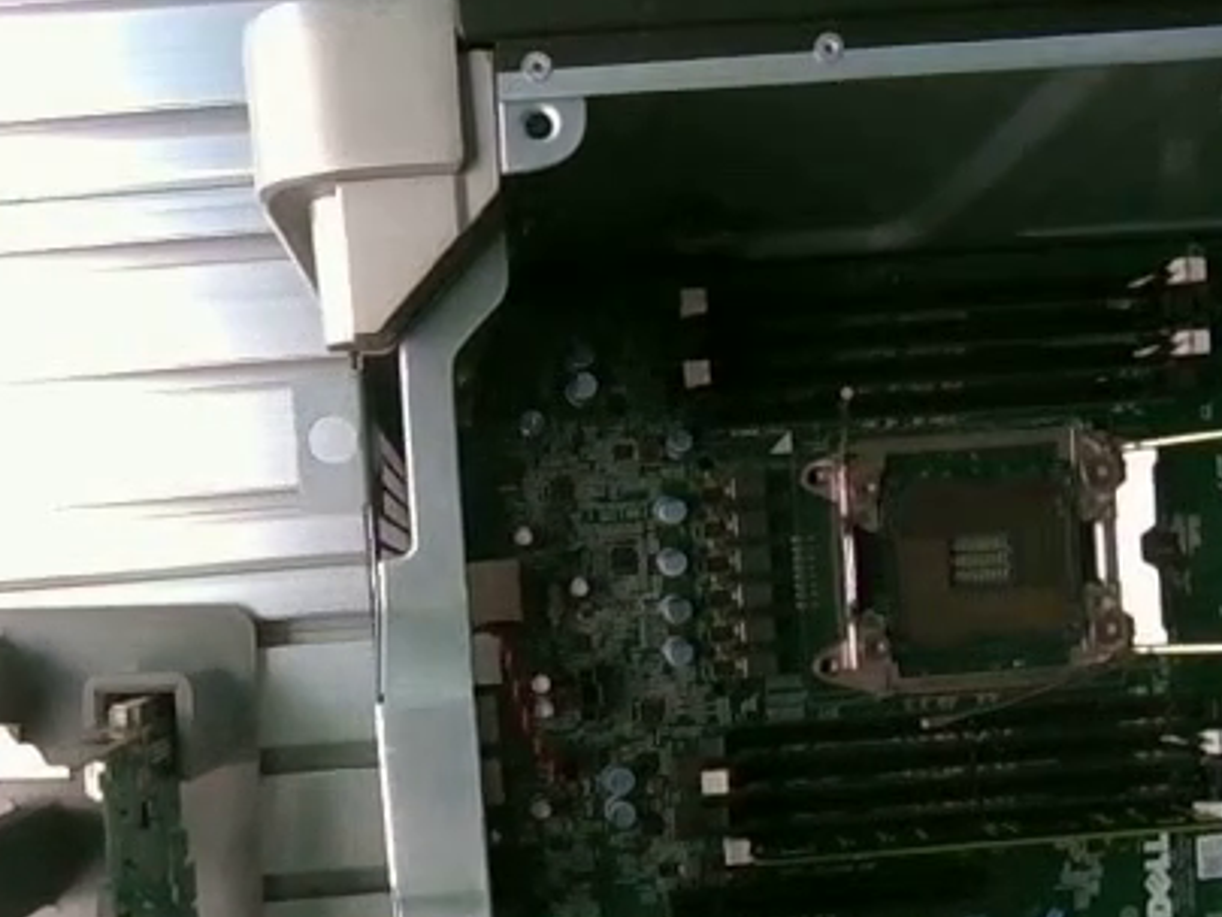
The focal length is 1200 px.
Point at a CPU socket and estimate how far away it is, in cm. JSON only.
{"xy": [975, 549], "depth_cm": 35.1}
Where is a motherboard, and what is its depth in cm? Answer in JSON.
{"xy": [963, 631], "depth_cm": 35.1}
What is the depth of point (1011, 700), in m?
0.352
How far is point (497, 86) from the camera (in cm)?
20.1
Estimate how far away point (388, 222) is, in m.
0.203
